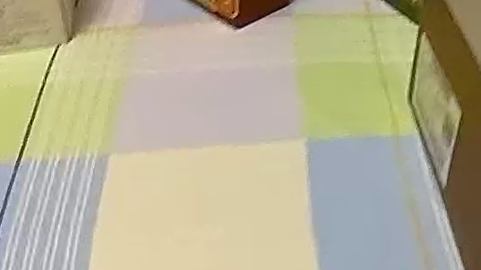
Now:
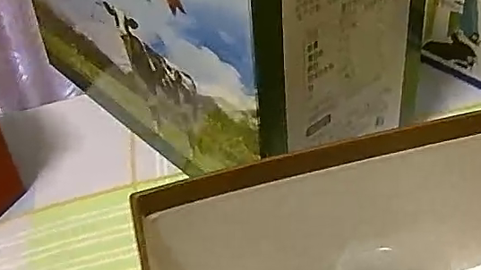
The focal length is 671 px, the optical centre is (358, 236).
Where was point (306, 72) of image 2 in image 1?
out of view
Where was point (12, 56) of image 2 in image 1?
out of view
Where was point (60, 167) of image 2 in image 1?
out of view
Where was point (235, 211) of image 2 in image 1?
out of view
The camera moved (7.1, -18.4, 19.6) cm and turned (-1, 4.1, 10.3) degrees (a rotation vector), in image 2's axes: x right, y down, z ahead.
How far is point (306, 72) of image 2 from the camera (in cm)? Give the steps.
Match in image 1: out of view, so can't triangulate
Depth by eye ≈ 32.1 cm
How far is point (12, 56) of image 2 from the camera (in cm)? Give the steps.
Match in image 1: out of view, so can't triangulate
Depth by eye ≈ 120.0 cm
